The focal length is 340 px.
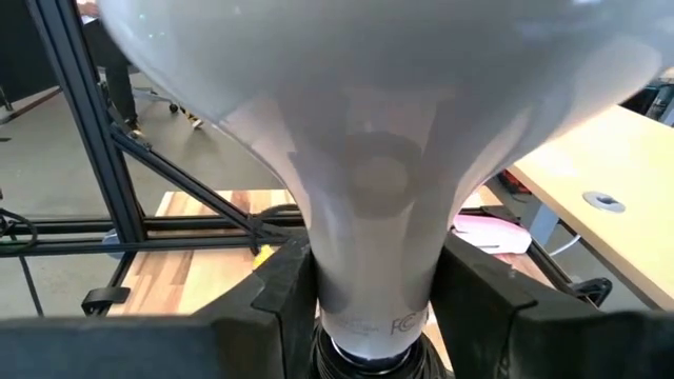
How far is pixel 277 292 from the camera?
64 millimetres

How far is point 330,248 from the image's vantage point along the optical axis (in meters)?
0.078

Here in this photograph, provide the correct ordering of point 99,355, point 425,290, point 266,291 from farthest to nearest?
point 425,290
point 266,291
point 99,355

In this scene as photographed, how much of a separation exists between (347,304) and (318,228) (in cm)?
2.4

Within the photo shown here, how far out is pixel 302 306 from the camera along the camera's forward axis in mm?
79

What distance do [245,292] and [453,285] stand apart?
4.8cm

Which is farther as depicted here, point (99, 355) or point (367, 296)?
point (367, 296)

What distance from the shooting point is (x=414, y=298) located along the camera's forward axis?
86 millimetres

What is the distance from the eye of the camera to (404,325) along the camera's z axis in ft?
0.301

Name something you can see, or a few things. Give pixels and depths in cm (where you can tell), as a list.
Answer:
- black socket [362,361]: 10.0 cm
- bulb [368,137]

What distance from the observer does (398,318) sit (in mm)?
89

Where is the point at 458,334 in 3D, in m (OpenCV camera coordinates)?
(0.029, 0.034, 0.079)

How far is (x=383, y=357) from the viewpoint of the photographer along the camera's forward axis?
97 millimetres

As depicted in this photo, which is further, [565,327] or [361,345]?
[361,345]

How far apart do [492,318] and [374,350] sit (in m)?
0.040

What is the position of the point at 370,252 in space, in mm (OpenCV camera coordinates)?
(8, 13, 73)

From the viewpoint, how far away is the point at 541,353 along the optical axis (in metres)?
0.053
